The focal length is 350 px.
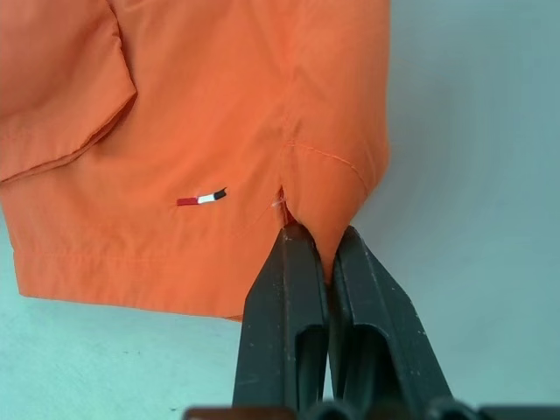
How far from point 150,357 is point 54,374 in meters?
0.077

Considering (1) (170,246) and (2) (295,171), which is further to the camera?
(1) (170,246)

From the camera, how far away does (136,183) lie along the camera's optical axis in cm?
17.9

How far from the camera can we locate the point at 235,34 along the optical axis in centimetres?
15.4

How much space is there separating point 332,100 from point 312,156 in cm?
1.4

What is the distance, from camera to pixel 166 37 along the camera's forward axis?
16.8cm

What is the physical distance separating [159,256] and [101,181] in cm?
5.4

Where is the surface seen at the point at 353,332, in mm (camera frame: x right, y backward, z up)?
(13, -63, -22)

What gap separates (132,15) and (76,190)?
0.099 metres

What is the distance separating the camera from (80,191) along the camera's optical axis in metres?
0.194

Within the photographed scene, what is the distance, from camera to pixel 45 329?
220mm

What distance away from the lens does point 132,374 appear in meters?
0.195

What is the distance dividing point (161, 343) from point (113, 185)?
0.295 feet

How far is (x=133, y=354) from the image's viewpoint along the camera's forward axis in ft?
0.640

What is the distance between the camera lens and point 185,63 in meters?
0.166

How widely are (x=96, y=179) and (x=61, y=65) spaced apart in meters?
0.065

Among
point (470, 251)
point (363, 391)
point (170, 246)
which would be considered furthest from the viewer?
point (170, 246)

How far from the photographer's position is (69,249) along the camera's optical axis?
0.651 ft

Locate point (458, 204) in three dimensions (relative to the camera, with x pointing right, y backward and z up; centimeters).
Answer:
(7.3, -14.0, 0.3)

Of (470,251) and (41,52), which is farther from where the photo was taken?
(41,52)

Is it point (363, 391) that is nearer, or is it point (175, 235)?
point (363, 391)

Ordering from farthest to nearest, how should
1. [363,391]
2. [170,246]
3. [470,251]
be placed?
1. [170,246]
2. [470,251]
3. [363,391]

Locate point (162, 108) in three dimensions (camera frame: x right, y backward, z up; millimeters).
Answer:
(-59, -174, 52)
